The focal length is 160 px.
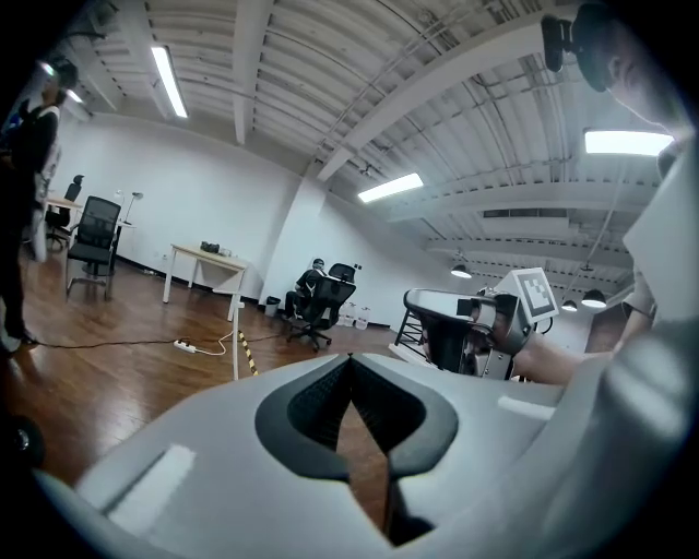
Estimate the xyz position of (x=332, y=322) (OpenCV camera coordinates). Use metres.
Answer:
(-0.238, 0.643, 2.127)

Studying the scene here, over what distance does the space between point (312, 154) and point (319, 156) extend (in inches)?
5.24

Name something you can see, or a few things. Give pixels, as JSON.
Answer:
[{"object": "dustpan handle", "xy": [236, 353]}]

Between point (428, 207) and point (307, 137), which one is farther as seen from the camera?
point (428, 207)

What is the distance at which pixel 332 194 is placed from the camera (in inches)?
129.40

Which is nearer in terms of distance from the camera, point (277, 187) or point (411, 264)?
point (277, 187)

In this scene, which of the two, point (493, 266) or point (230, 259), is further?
point (493, 266)

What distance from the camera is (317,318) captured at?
6.634 feet

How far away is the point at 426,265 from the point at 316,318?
4331 millimetres

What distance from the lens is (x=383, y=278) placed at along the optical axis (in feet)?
14.221

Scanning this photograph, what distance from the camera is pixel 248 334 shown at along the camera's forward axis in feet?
5.850

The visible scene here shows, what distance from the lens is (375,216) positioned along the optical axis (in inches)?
152.66

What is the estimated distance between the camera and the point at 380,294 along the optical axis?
4369 mm

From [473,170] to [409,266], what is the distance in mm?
3179

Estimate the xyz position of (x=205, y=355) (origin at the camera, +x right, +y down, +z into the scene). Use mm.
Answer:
(-1281, 723, 1097)

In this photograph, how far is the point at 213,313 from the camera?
1834mm

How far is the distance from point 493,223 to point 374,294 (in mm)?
3052

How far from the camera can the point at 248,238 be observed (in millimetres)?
2656
